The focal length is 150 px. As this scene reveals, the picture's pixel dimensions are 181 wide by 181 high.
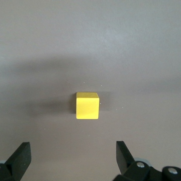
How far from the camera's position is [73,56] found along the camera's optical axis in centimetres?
34.6

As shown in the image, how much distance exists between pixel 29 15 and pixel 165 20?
309mm

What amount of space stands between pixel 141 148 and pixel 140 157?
3.2cm

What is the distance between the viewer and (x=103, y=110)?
38.6 cm

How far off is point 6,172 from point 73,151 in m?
0.331

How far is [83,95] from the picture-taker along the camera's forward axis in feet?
1.126

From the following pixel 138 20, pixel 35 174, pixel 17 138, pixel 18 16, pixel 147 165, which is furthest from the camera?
pixel 35 174

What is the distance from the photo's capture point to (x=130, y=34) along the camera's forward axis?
0.345 meters

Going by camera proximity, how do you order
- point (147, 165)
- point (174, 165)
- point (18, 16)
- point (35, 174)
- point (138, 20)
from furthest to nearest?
point (174, 165), point (35, 174), point (138, 20), point (18, 16), point (147, 165)

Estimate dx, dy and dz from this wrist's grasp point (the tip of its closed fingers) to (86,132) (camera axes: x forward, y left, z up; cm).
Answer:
(23.3, -0.8, -5.3)

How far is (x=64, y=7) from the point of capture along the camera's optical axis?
0.320m

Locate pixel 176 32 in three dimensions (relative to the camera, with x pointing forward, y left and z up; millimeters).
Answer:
(353, -202, 137)

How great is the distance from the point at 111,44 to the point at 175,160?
0.386 m

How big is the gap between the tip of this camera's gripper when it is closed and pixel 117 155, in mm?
50

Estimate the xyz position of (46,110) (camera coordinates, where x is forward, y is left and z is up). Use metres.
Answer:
(0.373, 0.113, -0.053)

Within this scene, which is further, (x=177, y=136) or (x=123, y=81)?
(x=177, y=136)

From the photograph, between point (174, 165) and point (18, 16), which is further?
point (174, 165)

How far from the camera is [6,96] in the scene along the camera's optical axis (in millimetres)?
356

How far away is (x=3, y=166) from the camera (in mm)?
103

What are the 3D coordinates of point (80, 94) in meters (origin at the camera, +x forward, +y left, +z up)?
(0.353, 0.024, -0.010)

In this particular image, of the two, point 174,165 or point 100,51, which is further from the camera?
point 174,165

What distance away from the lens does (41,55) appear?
1.114ft

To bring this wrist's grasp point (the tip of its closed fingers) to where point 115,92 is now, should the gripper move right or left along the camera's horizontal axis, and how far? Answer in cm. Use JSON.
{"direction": "right", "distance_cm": 8.3}

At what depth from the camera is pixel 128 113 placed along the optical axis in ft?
1.288

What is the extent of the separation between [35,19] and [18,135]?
29.9cm

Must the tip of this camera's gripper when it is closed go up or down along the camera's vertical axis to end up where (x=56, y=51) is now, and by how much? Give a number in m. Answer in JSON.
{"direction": "up", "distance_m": 0.152}

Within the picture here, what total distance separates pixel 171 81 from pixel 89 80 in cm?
21.0
